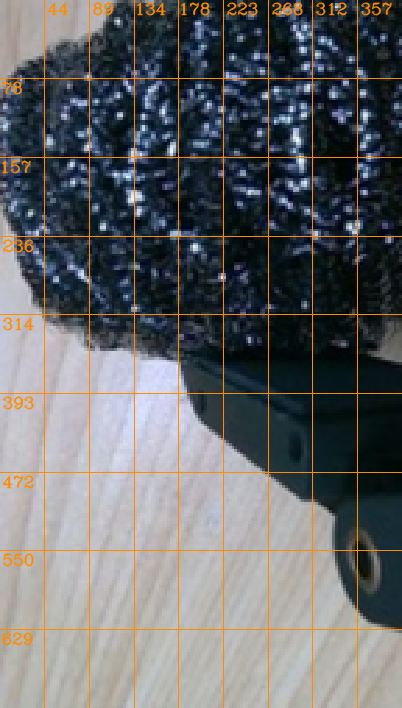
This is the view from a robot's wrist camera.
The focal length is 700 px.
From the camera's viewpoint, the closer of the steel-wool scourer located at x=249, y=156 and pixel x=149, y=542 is the steel-wool scourer located at x=249, y=156.
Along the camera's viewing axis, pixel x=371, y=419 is 7.3 cm out.
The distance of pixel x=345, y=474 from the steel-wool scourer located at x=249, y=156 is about 3.4 cm.
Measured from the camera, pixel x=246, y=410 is 8.3 cm away.
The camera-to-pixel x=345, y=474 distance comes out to 7.3 cm.
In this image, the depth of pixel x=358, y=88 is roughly 6.9 cm.
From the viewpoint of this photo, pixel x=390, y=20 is 7.0 cm away.
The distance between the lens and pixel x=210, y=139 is 7.2 cm.
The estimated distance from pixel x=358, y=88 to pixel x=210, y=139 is 1.6 cm.
